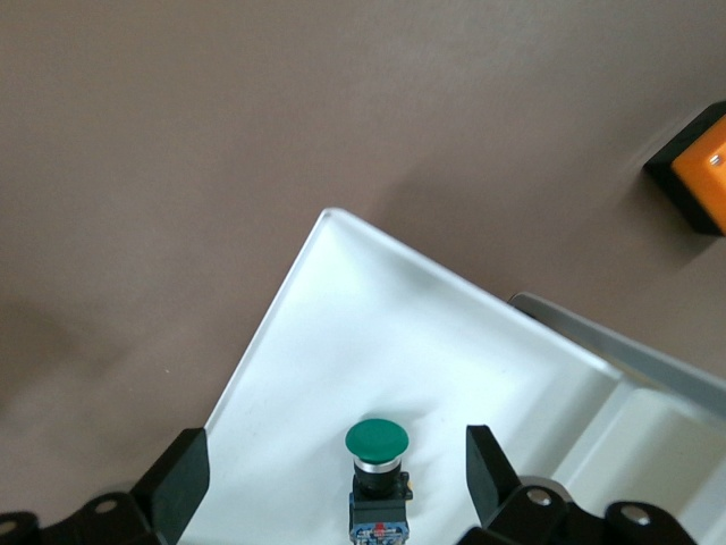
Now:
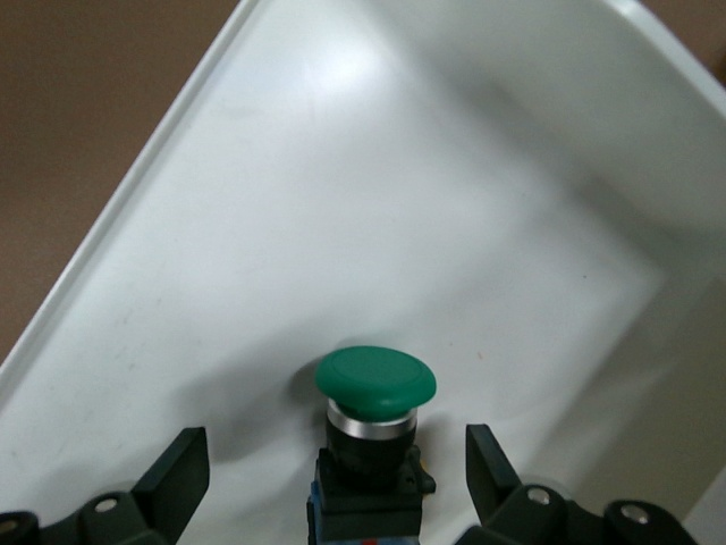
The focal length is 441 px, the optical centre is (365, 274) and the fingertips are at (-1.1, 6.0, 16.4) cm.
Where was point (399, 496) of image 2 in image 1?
[395, 501]
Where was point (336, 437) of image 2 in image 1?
[359, 472]
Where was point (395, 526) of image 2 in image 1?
[393, 516]
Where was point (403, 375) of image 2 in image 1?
[392, 437]
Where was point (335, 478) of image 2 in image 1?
[359, 491]
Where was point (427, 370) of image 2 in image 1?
[408, 432]
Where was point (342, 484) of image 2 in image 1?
[363, 494]
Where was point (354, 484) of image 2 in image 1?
[369, 494]
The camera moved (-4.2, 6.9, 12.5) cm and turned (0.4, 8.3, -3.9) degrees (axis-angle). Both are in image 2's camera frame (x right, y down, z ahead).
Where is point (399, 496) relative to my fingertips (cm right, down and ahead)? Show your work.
In image 1: (395, 501)
Lens distortion: small
With the camera's turn undone = (395, 501) rotated by (-0.4, -8.3, 3.9) degrees = (315, 505)
Parallax in x = 315 − 399 = -84 px
Pixels from centre = 315 − 365 = -50 px
Depth = (focal length × move right − pixels from centre × move ahead) ÷ parallax = (441 × (-4.2) − (-50) × 12.5) ÷ (-84) = (-1852.2 − (-625)) ÷ (-84) = -1227.2 ÷ (-84) = 14.6 cm
Right of the camera = (x − centre x) × depth ÷ focal length = (399 − 365) × 14.6 ÷ 441 = 1.1 cm
Down from the camera = (y − centre y) × depth ÷ focal length = (496 − 274) × 14.6 ÷ 441 = 7.3 cm
Offset = (right, down, depth) − fingertips = (1.1, 7.3, 14.6) − (-1.1, 6.0, 16.4) = (2.2, 1.3, -1.8) cm
Between the fingers? maybe
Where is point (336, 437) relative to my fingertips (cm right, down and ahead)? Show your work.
In image 1: (359, 472)
Lens distortion: small
With the camera's turn undone = (359, 472) rotated by (-0.4, -8.3, 3.9) degrees = (281, 476)
Parallax in x = 281 − 336 = -55 px
Pixels from centre = 281 − 365 = -84 px
Depth = (focal length × move right − pixels from centre × move ahead) ÷ parallax = (441 × (-4.2) − (-84) × 12.5) ÷ (-55) = (-1852.2 − (-1050)) ÷ (-55) = -802.2 ÷ (-55) = 14.6 cm
Right of the camera = (x − centre x) × depth ÷ focal length = (336 − 365) × 14.6 ÷ 441 = -1.0 cm
Down from the camera = (y − centre y) × depth ÷ focal length = (437 − 274) × 14.6 ÷ 441 = 5.4 cm
Offset = (right, down, depth) − fingertips = (-1.0, 5.4, 14.6) − (-1.1, 6.0, 16.4) = (0.1, -0.6, -1.8) cm
Between the fingers? yes
